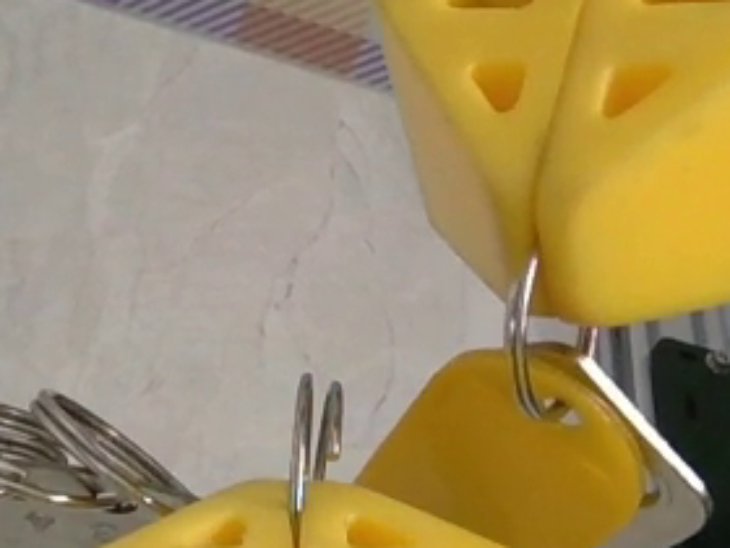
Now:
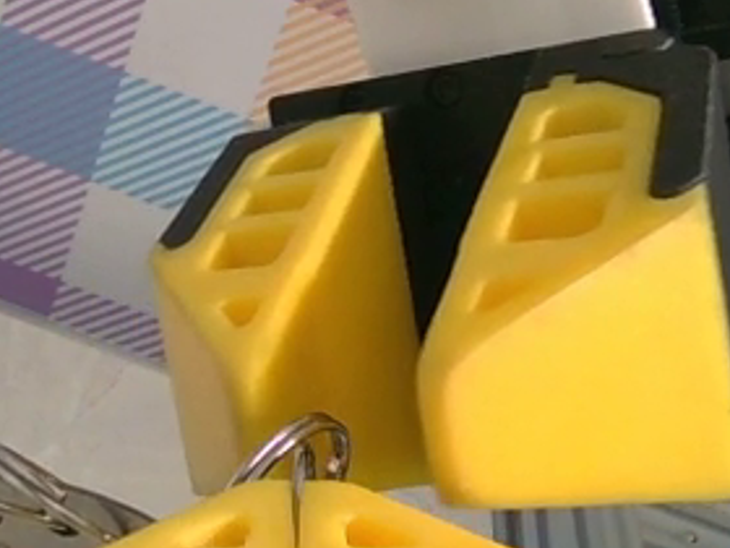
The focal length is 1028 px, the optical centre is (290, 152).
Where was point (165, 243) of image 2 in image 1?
moved
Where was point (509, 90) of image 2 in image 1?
moved
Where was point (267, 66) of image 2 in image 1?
out of view
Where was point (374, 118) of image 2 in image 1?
moved
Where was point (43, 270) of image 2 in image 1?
out of view
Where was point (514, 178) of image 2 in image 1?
moved
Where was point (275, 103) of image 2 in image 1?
moved
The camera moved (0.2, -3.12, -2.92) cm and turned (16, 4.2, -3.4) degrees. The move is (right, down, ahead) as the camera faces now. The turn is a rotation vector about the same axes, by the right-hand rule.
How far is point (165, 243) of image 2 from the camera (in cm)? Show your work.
Match in image 1: it moved, so can't triangulate
Depth by eye ≈ 13.9 cm
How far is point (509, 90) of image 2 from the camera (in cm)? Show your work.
Match in image 1: it moved, so can't triangulate
Depth by eye ≈ 16.5 cm
